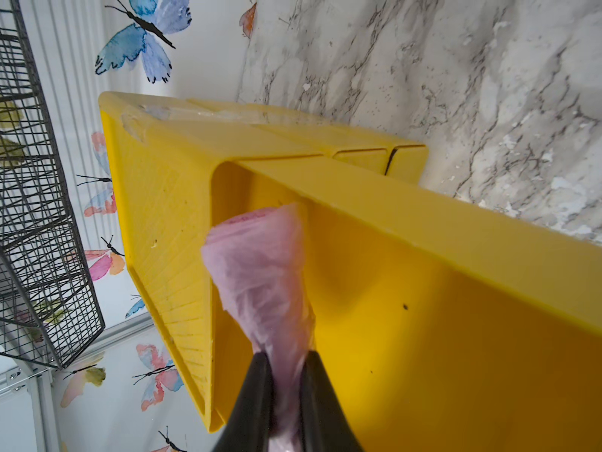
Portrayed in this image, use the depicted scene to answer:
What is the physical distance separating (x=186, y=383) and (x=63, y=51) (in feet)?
1.171

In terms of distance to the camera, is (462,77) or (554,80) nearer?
(554,80)

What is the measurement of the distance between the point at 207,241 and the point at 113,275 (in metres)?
0.569

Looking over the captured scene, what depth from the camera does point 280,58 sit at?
355 mm

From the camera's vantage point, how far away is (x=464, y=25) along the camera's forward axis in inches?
8.53

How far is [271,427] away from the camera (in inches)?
2.95

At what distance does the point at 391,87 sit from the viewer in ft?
0.867

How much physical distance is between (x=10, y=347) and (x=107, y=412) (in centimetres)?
23.7

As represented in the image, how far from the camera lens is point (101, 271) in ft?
1.580

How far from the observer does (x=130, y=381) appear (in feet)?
1.871

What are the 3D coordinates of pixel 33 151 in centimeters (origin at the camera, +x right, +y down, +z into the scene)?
(-33.7, -8.8, 28.8)

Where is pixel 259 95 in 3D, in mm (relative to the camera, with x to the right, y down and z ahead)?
(-68, -196, 401)

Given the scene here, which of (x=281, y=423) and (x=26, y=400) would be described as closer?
(x=281, y=423)

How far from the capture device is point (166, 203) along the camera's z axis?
0.145m

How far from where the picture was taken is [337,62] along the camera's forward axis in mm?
298

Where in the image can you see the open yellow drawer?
(463, 227)

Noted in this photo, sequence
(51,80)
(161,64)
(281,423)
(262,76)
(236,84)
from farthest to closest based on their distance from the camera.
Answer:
(236,84) → (262,76) → (161,64) → (51,80) → (281,423)

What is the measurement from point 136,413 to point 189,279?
62.2 cm
